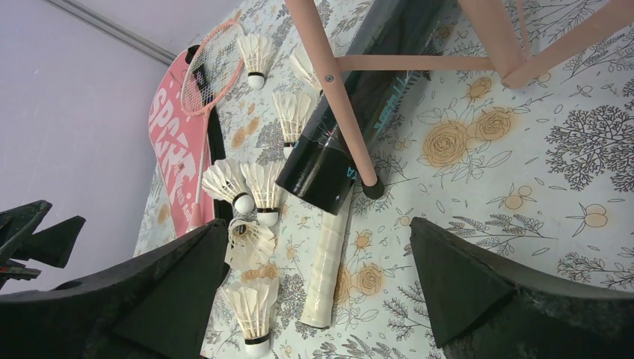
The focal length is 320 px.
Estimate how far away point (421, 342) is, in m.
0.253
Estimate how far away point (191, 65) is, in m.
0.749
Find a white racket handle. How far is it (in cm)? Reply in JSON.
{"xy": [315, 318], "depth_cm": 30.0}
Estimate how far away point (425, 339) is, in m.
0.251
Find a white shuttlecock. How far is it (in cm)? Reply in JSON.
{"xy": [256, 46], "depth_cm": 51.5}
